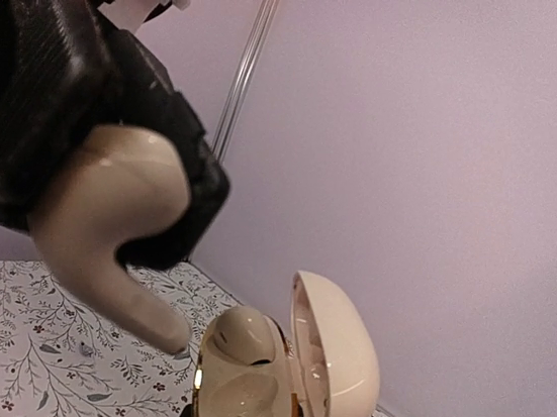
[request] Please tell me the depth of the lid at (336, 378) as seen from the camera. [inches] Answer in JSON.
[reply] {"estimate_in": 2.4}
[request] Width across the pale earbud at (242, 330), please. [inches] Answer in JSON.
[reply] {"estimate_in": 0.6}
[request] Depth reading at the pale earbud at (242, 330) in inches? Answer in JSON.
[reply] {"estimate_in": 3.3}
